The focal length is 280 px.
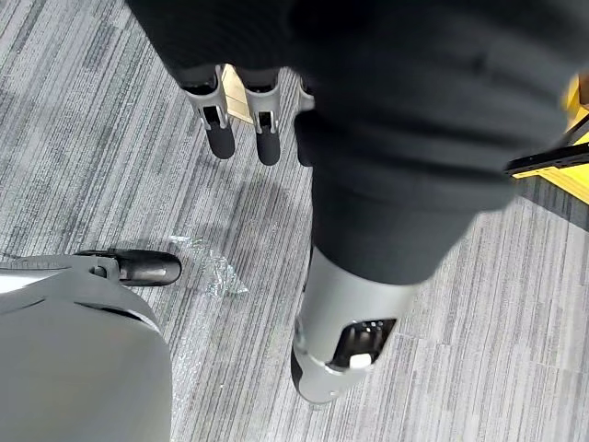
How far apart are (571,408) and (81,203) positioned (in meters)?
1.471

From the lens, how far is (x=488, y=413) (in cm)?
78.8

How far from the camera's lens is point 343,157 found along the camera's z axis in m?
0.064

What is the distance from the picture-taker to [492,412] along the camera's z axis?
31.14 inches

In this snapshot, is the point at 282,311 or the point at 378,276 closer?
the point at 378,276

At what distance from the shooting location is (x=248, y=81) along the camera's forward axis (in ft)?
0.424

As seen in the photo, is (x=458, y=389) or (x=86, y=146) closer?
(x=86, y=146)

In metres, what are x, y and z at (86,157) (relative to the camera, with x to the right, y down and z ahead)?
(-0.455, -0.149, 0.586)

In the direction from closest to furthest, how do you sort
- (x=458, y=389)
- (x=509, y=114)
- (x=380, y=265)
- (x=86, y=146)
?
(x=509, y=114)
(x=380, y=265)
(x=86, y=146)
(x=458, y=389)

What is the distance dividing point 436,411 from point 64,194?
3.443 ft

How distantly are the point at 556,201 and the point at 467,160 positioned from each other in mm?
1125

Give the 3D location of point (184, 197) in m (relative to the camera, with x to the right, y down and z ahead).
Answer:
(-0.265, -0.070, 0.624)

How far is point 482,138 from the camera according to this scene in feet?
0.190

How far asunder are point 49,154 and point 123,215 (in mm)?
193

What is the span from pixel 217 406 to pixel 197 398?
0.162 feet

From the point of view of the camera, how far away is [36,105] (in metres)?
0.576

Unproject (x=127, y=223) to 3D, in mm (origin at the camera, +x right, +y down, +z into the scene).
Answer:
(-376, -11, 597)

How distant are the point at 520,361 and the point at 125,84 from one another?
127.4cm

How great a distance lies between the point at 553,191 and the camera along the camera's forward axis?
2.878 ft

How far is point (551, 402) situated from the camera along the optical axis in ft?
2.728

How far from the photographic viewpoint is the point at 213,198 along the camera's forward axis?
639 millimetres

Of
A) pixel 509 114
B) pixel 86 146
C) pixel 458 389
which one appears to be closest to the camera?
pixel 509 114

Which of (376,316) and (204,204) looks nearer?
(376,316)
